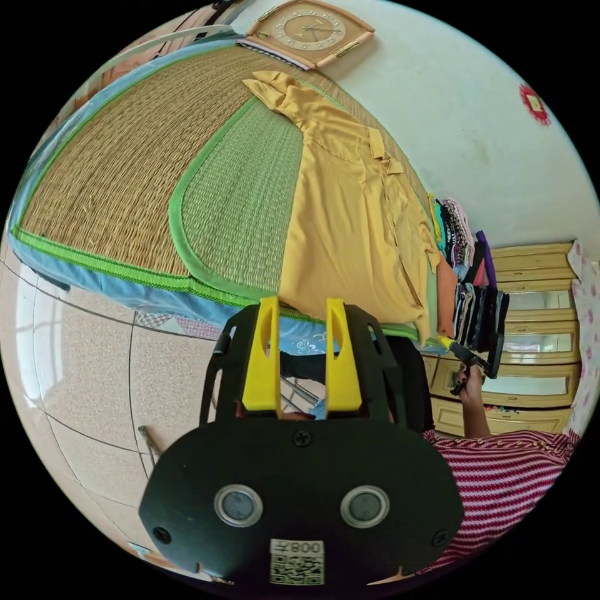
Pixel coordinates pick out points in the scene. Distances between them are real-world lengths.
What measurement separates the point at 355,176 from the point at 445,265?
2.320ft

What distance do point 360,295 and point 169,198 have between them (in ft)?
0.951

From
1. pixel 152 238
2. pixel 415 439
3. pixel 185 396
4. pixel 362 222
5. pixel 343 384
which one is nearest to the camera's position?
pixel 415 439

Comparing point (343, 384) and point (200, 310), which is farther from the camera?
point (200, 310)

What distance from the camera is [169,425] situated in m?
0.474

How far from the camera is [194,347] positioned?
544mm

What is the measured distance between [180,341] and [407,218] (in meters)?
0.869

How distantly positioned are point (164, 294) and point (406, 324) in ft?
1.415

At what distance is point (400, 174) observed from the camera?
0.471 metres

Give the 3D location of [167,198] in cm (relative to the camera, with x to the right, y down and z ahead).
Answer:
(-14.3, -11.2, 12.9)

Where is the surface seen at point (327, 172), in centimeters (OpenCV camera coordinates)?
(4.4, -24.4, 26.8)

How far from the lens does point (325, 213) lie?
251mm

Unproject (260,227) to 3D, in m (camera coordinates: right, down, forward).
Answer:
(-0.050, -0.089, 0.187)

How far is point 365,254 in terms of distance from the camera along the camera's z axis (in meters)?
0.300

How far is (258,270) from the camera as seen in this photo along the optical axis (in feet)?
0.593

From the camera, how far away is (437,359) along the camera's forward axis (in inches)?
50.02

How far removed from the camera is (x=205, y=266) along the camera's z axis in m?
0.148

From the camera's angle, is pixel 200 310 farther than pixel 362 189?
No

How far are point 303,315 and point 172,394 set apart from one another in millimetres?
643

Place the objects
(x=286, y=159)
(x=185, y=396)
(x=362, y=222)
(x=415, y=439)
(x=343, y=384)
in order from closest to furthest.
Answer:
1. (x=415, y=439)
2. (x=343, y=384)
3. (x=286, y=159)
4. (x=362, y=222)
5. (x=185, y=396)

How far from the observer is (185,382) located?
1.718ft

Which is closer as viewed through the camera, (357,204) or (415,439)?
(415,439)

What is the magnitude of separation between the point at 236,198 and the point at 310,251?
0.369 ft
